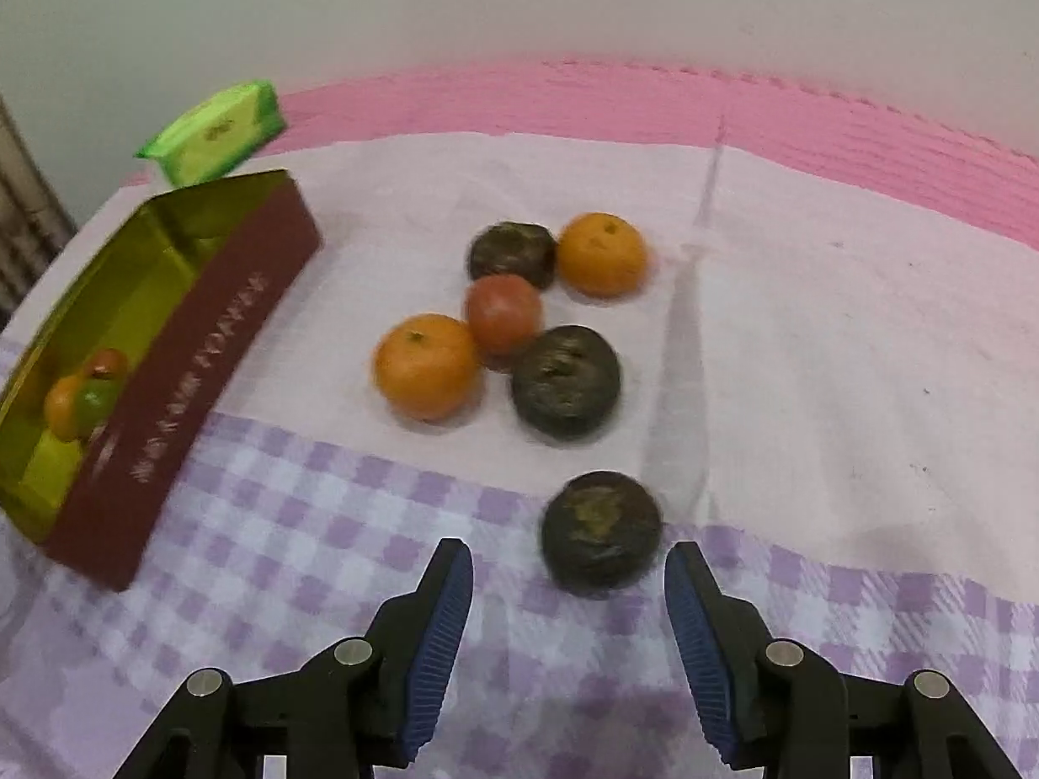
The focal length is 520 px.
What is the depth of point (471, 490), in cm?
17.7
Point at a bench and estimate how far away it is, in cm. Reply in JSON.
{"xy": [941, 319], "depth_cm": 20.0}
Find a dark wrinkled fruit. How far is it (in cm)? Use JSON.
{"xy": [601, 529], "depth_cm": 14.2}
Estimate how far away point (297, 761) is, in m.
0.049
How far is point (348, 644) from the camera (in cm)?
7.5
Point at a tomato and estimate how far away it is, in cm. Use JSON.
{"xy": [504, 311], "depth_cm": 18.9}
